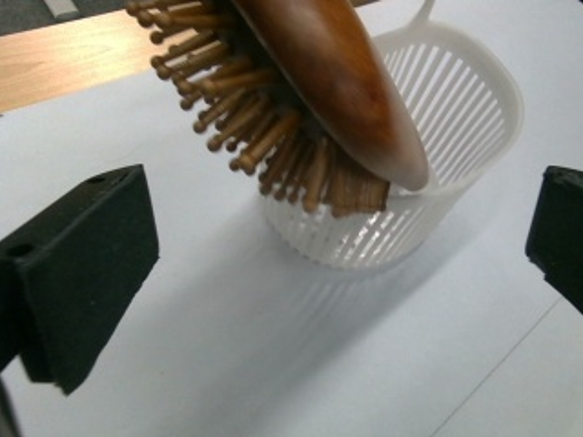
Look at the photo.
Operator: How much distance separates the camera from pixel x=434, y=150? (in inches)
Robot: 10.1 inches or so.
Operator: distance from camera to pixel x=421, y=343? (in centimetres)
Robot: Depth: 22.2 centimetres.
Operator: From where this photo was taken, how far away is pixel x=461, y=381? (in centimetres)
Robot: Close to 21.4 centimetres.
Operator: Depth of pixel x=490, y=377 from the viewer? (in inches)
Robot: 8.5 inches, roughly.
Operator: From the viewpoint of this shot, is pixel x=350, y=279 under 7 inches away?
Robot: nope
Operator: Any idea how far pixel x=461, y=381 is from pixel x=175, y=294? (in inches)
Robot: My estimate is 6.5 inches.
